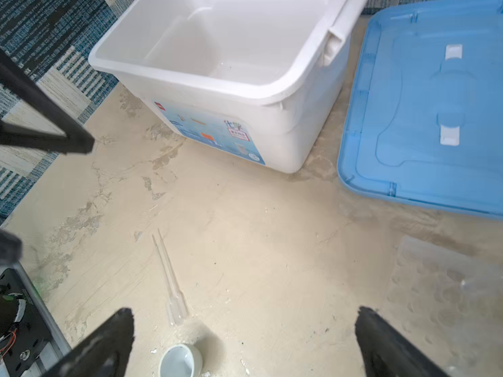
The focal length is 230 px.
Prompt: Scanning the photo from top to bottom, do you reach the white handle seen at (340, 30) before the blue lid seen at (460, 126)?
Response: Yes

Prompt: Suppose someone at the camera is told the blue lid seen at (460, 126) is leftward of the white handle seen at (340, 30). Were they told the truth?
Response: No

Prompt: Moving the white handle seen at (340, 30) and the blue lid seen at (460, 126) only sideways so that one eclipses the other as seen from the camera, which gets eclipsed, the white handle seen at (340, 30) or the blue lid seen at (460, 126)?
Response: The blue lid

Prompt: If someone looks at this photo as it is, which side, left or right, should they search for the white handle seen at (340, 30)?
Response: Right

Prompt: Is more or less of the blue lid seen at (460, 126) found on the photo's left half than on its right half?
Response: Less

